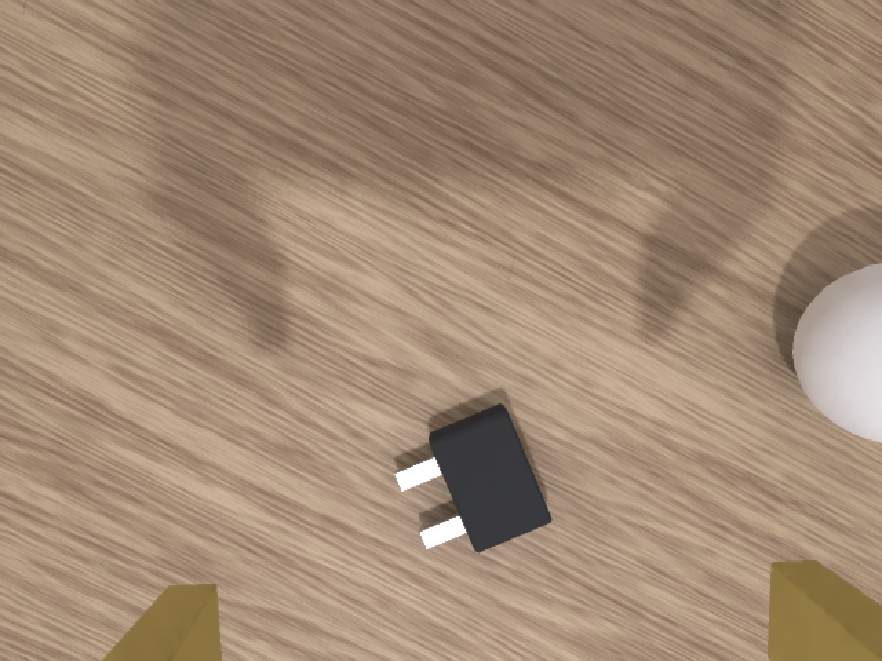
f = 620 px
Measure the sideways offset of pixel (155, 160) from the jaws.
About 10.3 centimetres to the left.
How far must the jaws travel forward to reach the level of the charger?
9.2 centimetres ahead.
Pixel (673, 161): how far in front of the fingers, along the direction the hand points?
11.1 centimetres or so.
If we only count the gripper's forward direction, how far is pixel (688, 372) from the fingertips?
Estimated 10.8 centimetres.
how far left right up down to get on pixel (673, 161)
7.4 centimetres to the right and 9.9 centimetres up.
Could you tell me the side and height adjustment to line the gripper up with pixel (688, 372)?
8.1 centimetres to the right and 2.6 centimetres up.
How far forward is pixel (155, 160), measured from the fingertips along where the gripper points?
Something like 11.1 centimetres.
